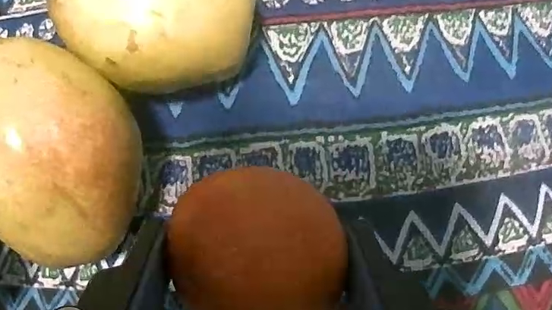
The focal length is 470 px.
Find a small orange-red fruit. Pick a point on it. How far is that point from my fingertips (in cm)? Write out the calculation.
Where the fingertips would meet: pixel (258, 244), depth ≈ 12.9 cm
Small orange-red fruit: pixel (256, 258), depth ≈ 9.4 cm
Forward = object depth - fingertip depth = 9.4 - 12.9 = -3.5 cm
Right of the fingertips ≈ -0.1 cm
Down from the fingertips ≈ -0.7 cm
Total distance = √(forward² + right² + down²) = √((-3.5)² + (-0.1)² + (-0.7)²) = 3.6 cm
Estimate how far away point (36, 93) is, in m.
0.13
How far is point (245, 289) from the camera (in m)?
0.09
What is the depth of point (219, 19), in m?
0.15
